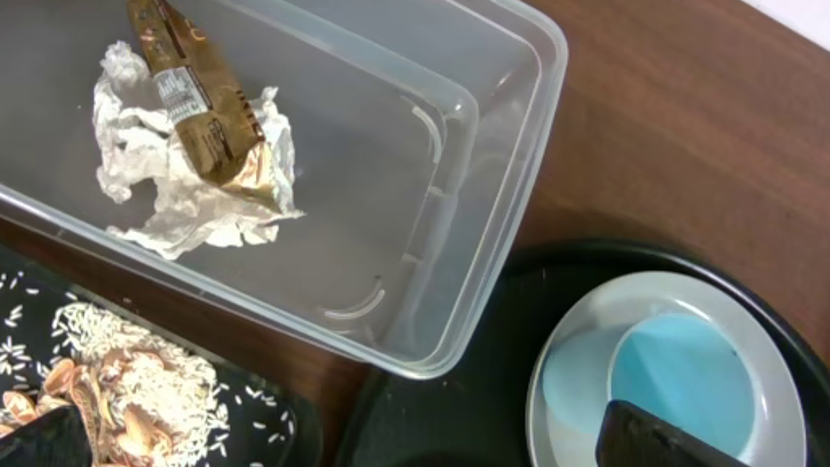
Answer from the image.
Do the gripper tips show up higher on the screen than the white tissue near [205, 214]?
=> No.
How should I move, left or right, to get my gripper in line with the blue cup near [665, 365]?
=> Right.
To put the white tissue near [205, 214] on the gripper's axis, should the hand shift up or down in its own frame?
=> Down.
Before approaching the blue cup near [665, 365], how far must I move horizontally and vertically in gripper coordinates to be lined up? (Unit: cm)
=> 17.4 cm to the right, 11.2 cm down.
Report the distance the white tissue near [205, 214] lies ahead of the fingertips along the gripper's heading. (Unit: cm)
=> 17.3 cm.
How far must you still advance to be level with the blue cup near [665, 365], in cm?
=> 15.8 cm.
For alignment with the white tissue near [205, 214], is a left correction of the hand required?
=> Yes.
